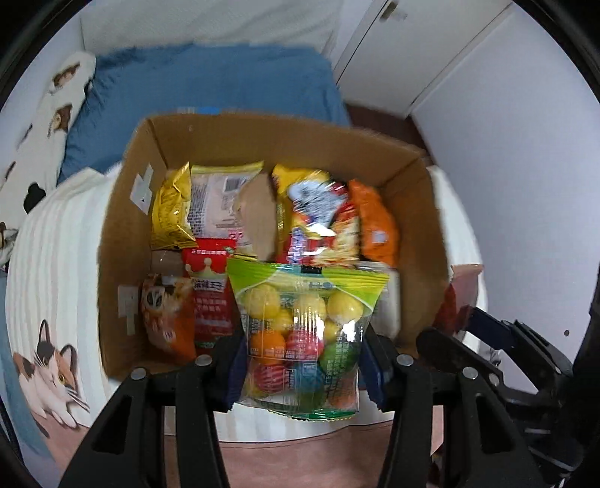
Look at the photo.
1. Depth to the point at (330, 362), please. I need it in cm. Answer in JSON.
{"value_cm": 9.3}
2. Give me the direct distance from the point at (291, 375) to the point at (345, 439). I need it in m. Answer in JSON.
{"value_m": 0.287}
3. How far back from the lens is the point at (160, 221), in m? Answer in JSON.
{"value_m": 0.203}
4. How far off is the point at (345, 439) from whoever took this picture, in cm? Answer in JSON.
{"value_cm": 25.9}
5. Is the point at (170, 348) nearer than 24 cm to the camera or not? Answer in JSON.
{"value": true}
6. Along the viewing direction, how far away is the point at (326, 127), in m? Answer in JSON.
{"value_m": 0.212}
